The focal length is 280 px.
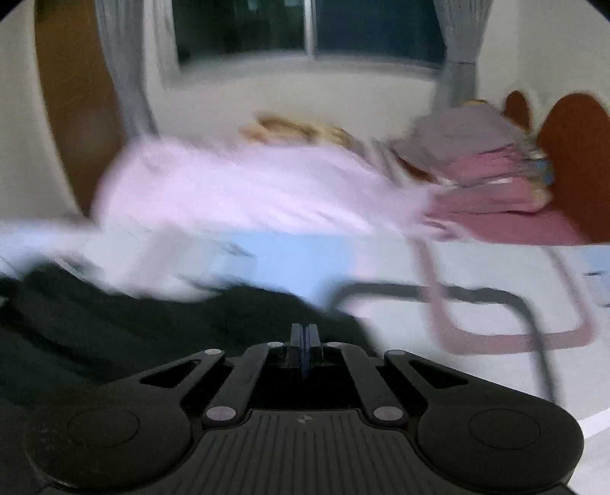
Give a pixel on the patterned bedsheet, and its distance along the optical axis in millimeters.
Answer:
(477, 267), 299 millimeters

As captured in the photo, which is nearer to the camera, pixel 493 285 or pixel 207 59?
pixel 493 285

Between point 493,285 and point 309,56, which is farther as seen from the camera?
point 309,56

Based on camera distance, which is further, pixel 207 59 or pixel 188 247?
pixel 207 59

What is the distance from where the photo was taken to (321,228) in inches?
16.78

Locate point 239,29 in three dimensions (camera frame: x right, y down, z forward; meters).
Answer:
(-0.365, -1.259, 1.097)

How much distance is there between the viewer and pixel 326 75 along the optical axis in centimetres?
124.4

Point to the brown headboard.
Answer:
(576, 152)

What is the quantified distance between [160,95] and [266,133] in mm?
855

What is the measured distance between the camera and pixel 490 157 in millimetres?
826

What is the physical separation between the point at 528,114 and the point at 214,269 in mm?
1498

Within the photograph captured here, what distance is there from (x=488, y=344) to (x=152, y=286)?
0.37 meters

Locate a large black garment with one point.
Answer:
(114, 328)

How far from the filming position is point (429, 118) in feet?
3.73

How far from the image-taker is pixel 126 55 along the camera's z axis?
102.3cm

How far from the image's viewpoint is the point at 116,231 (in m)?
0.39

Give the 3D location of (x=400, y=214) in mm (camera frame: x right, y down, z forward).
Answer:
(171, -94, 504)

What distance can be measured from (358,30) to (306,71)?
36.8 cm

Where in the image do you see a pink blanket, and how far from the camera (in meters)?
(248, 187), 0.508 meters

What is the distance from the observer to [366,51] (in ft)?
3.75

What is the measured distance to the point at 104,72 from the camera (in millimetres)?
1101
